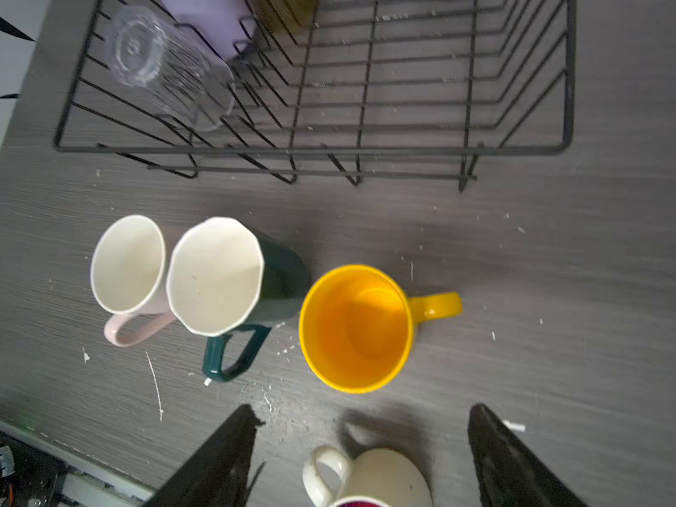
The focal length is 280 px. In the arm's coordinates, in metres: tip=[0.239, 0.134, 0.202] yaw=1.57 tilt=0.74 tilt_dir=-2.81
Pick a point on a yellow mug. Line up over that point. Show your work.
Yellow mug: pixel (360, 317)
Spot straight below the gripper: (401, 372)
Error right in the image ≈ -0.053 m
Error up in the image ≈ 0.035 m
Image right, in the arm's axes = (cos(yaw), sin(yaw)) = (cos(1.57), sin(1.57)) = (0.001, 1.000)
Image up, in the arm's axes = (-sin(yaw), cos(yaw)) = (-1.000, 0.001)
Move = error right × image right + error up × image up = -0.053 × (0.001, 1.000) + 0.035 × (-1.000, 0.001) = (-0.035, -0.053) m
New position = tip + move = (0.239, 0.134) + (-0.035, -0.053) = (0.204, 0.081) m
Distance to move = √((-0.035)² + (-0.053)²) = 0.064 m
Lined up to begin with (within 0.02 m)? 0.064 ≥ 0.02, so no
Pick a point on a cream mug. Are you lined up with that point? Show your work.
Cream mug: pixel (134, 245)
Spot straight below the gripper: (401, 372)
Error right in the image ≈ -0.259 m
Error up in the image ≈ 0.100 m
Image right, in the arm's axes = (cos(yaw), sin(yaw)) = (cos(1.57), sin(1.57)) = (0.001, 1.000)
Image up, in the arm's axes = (-sin(yaw), cos(yaw)) = (-1.000, 0.001)
Move = error right × image right + error up × image up = -0.259 × (0.001, 1.000) + 0.100 × (-1.000, 0.001) = (-0.100, -0.259) m
New position = tip + move = (0.239, 0.134) + (-0.100, -0.259) = (0.139, -0.125) m
Distance to move = √((-0.100)² + (-0.259)²) = 0.278 m
Lined up (within 0.02 m)? 0.278 ≥ 0.02, so no
